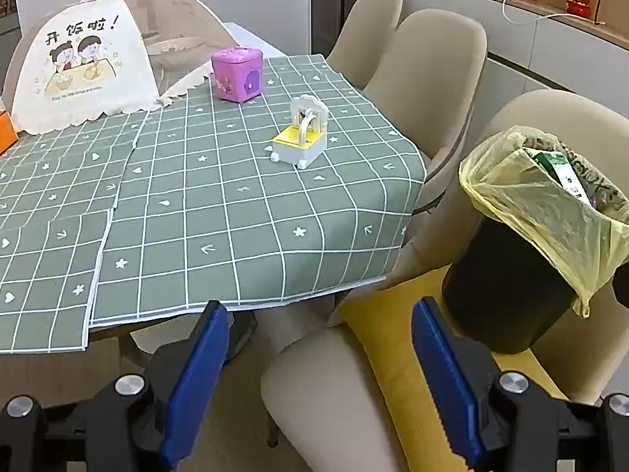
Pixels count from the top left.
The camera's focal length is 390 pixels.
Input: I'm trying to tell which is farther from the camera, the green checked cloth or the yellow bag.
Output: The green checked cloth
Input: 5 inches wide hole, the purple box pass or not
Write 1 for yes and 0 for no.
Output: 1
